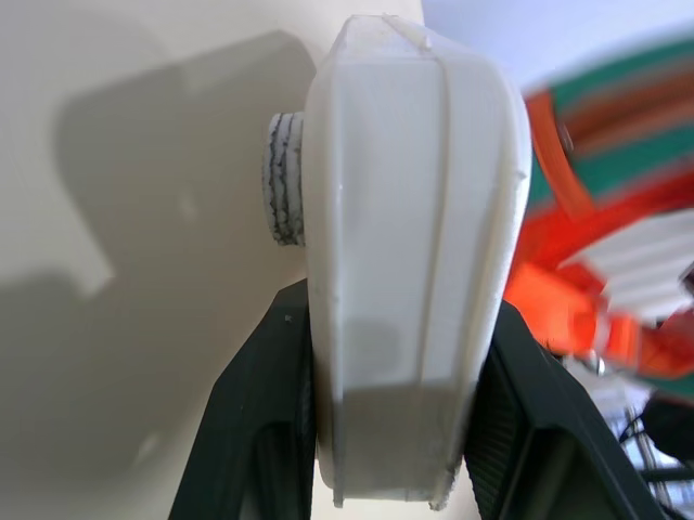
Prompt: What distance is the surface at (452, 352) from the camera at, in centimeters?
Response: The surface at (452, 352) sits about 6.2cm away.

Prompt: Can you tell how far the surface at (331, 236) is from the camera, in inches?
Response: The depth is 2.3in.

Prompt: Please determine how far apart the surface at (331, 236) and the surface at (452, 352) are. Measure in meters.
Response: Best guess: 0.024m.

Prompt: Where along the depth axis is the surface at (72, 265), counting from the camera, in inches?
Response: Depth: 3.3in.

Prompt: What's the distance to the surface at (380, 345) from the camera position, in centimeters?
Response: The surface at (380, 345) sits about 6.2cm away.

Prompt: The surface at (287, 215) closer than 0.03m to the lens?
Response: No.

